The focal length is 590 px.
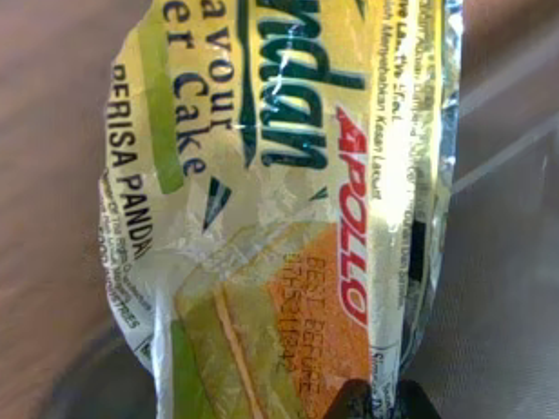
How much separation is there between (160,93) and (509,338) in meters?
0.079

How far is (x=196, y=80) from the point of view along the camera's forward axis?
0.101 m

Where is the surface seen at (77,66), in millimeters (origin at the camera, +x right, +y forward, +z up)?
(-45, 142, 33)

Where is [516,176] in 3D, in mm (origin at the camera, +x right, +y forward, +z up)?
(48, 114, 7)

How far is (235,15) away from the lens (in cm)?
9.7

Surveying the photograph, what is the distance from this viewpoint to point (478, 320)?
0.113 metres

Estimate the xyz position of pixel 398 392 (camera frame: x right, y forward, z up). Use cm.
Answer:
(1.7, 8.4, -2.7)

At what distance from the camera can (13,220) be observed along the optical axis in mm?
142

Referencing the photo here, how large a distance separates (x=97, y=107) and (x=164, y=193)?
43 mm

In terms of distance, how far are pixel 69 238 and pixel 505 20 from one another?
10.5cm

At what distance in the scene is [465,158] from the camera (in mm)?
117

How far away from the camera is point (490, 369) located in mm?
111

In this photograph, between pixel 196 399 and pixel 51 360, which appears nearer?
pixel 196 399

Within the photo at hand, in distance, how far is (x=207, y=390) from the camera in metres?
0.112

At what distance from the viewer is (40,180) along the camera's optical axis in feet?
0.463

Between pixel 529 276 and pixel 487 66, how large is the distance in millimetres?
44

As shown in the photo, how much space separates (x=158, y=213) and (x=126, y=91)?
0.021 meters

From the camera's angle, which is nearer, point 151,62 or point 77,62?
point 151,62

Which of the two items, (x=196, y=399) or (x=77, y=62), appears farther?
(x=77, y=62)

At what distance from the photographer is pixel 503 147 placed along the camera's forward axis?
115 millimetres

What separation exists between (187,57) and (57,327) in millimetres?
70
